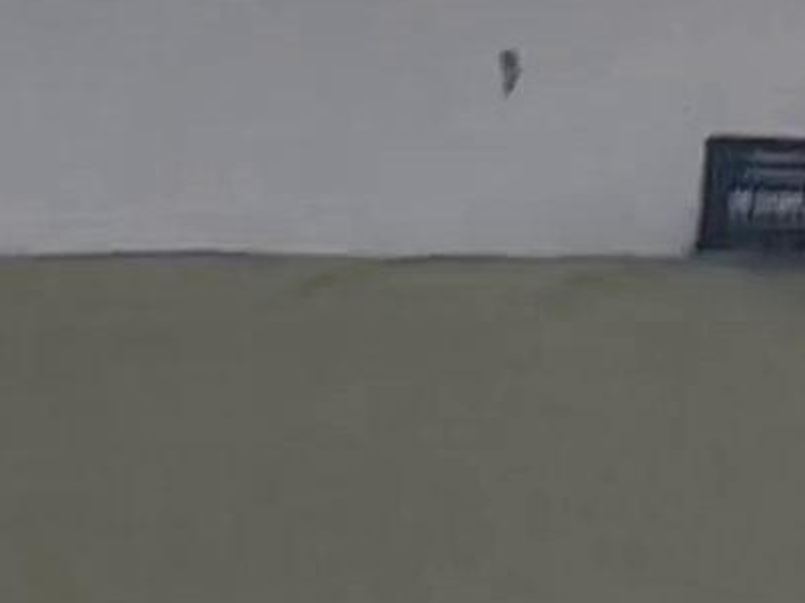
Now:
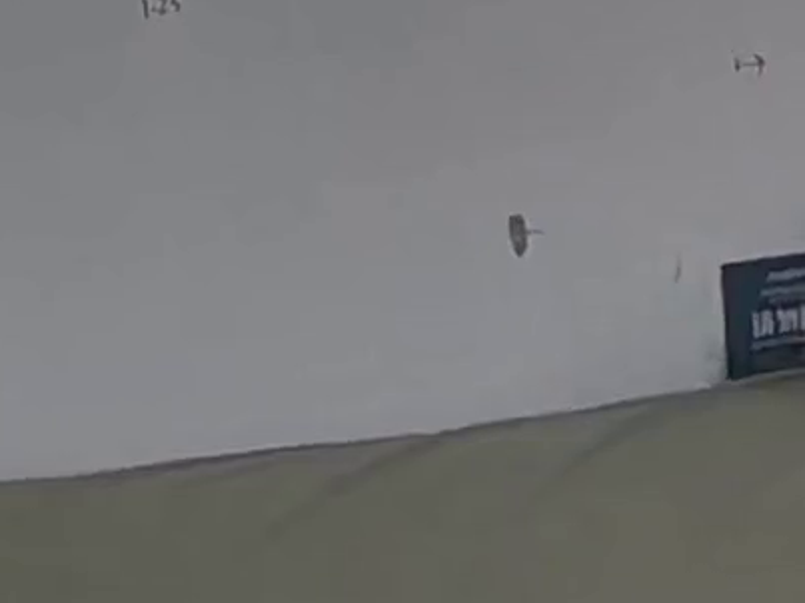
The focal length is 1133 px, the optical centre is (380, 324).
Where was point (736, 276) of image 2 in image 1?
[719, 151]
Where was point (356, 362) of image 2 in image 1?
[328, 178]
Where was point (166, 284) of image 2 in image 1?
[147, 74]
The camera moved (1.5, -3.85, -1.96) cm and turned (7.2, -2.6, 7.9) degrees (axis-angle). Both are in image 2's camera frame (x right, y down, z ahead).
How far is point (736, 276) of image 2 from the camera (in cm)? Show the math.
In image 1: (719, 151)
Lens distortion: too large to triangulate
Depth: about 120.9 cm
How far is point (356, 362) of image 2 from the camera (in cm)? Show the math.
In image 1: (328, 178)
Lens distortion: small
Without the rotation = (328, 178) rotated by (-7.2, 2.6, -7.9) degrees = (370, 326)
Shift in y = 326 - 362 = -36 px
Pixels from centre = 326 - 324 = 2 px
Depth = (focal length * move down - pixels from centre * move ahead) / shift = (1133 * (-3.85) - 2 * (-1.96)) / (-36) = (-4362.05 - (-3.92)) / (-36) = -4358.13 / (-36) = 121.1 cm
